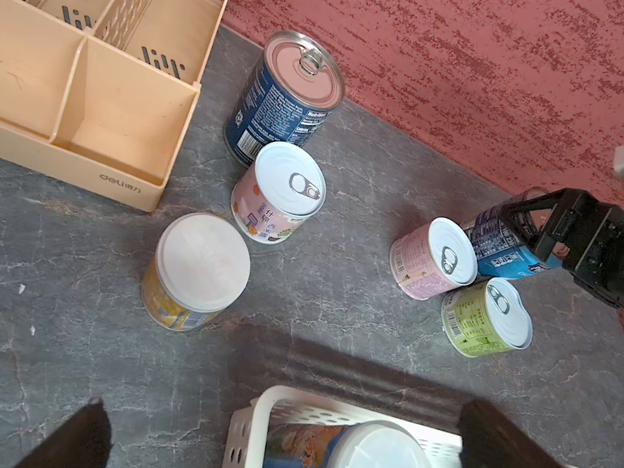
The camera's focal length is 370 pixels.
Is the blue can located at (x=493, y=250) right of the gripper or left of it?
Right
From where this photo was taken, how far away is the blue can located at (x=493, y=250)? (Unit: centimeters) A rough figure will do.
41 cm
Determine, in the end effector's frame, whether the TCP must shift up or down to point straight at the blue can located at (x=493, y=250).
Down
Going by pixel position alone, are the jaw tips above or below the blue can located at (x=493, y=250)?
Below
